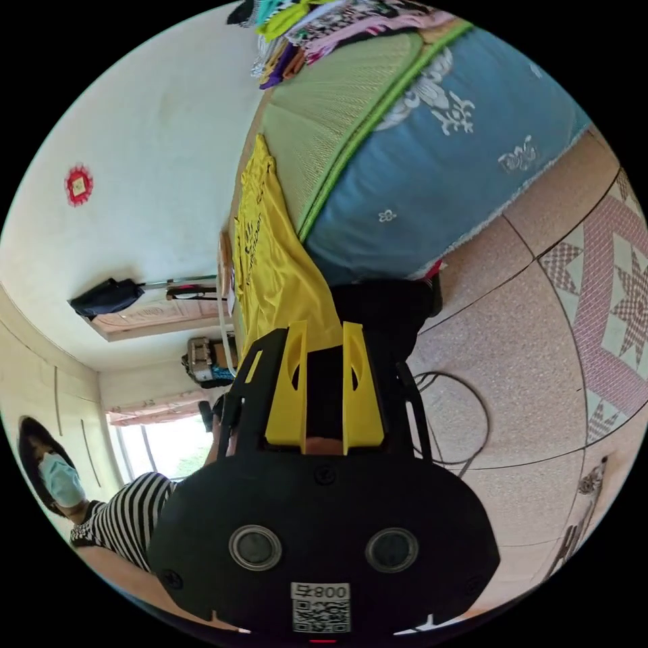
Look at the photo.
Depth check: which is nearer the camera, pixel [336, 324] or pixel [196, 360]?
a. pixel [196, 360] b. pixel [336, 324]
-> b
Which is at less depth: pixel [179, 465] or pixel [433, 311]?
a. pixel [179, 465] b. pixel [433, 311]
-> b
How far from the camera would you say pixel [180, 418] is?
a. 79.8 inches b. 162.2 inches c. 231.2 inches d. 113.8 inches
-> d
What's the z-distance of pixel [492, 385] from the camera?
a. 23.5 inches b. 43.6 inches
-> a
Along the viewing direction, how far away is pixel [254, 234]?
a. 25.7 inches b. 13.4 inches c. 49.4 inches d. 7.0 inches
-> a
